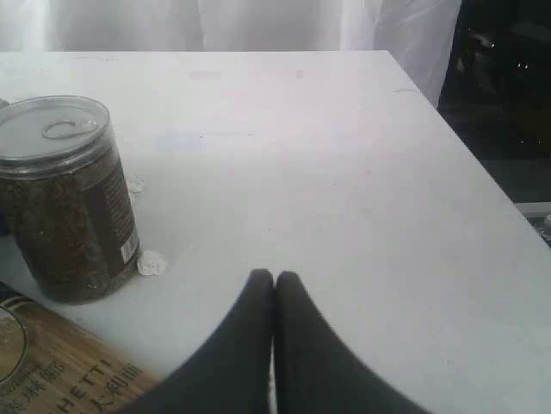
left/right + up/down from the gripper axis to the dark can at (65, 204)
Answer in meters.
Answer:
Move the gripper 0.120 m to the left and 0.025 m down.
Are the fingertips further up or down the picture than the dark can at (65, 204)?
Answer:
In the picture, the fingertips appear further down.
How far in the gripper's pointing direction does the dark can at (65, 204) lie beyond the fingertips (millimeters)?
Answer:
Looks like 131 mm.
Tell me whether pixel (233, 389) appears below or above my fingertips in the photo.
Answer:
In the photo, pixel (233, 389) is below the fingertips.
